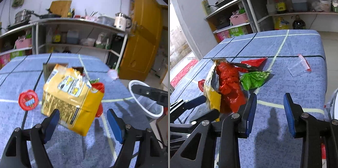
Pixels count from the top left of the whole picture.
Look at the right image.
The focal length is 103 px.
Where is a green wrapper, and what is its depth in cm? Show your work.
Position in the image: (253, 79)
Endpoints: (241, 83), (268, 76)
Size in pixels = √((268 − 241)² + (83 − 76)²) = 28 px
Real size ≈ 6.3 cm
Distance from the camera = focal length × real size ÷ size in pixels = 103 × 6.3 ÷ 28 = 23.2 cm
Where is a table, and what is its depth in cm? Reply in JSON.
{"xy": [303, 42], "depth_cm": 33.2}
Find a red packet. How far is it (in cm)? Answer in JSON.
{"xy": [255, 63], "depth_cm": 27.6}
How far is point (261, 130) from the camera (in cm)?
15.3
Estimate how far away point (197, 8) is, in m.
0.878
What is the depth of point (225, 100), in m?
0.181
